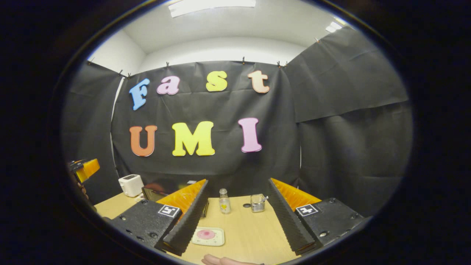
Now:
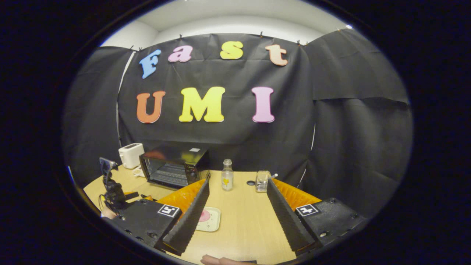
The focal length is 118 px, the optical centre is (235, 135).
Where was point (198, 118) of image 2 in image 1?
[190, 152]
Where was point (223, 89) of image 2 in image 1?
[211, 124]
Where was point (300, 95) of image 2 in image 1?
[284, 120]
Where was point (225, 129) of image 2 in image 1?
[217, 161]
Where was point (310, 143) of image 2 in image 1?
[298, 163]
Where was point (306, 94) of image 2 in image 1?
[289, 118]
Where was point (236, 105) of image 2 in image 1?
[225, 138]
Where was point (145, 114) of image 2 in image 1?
[140, 147]
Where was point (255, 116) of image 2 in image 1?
[243, 147]
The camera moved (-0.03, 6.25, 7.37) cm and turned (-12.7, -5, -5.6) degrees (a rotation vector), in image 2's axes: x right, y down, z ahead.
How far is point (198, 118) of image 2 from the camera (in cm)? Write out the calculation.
In image 1: (190, 152)
Lens distortion: small
Without the rotation = (190, 152) rotated by (12.7, 5, 5.6) degrees = (201, 122)
Disparity in y = 122 - 118 = 4 px, too small to triangulate
Depth by eye ~ 83.7 cm
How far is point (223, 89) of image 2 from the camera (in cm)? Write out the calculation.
In image 1: (211, 124)
Lens distortion: too large to triangulate
Depth by eye ~ 82.3 cm
